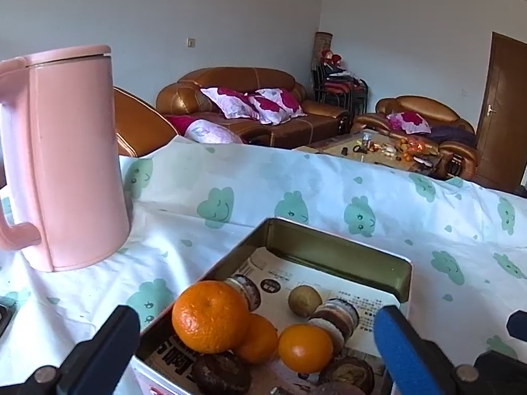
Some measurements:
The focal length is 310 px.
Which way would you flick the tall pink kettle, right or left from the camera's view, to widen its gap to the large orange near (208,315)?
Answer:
left
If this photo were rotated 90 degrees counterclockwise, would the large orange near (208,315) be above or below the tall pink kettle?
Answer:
above
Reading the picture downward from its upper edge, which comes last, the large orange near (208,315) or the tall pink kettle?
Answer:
the large orange
